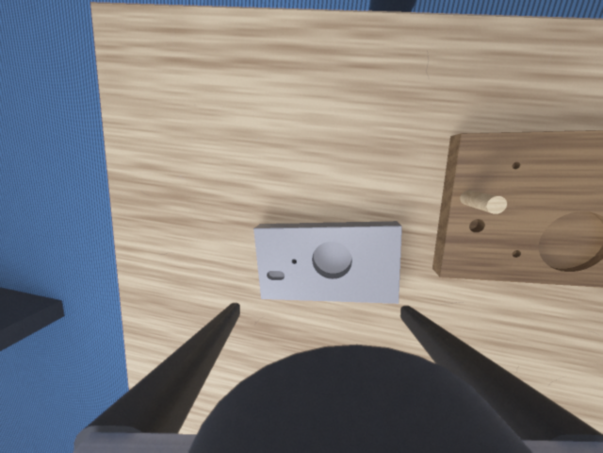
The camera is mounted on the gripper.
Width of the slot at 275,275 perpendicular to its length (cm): 0.9
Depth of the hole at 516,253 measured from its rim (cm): 0.5
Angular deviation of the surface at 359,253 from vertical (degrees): 90
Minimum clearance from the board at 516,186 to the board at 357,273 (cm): 3.2
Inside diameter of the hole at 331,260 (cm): 3.5
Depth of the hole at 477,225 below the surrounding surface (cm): 1.0
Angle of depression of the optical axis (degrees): 73
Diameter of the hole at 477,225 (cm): 1.1
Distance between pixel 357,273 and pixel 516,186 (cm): 13.4
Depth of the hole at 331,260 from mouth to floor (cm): 1.2
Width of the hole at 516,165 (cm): 0.5
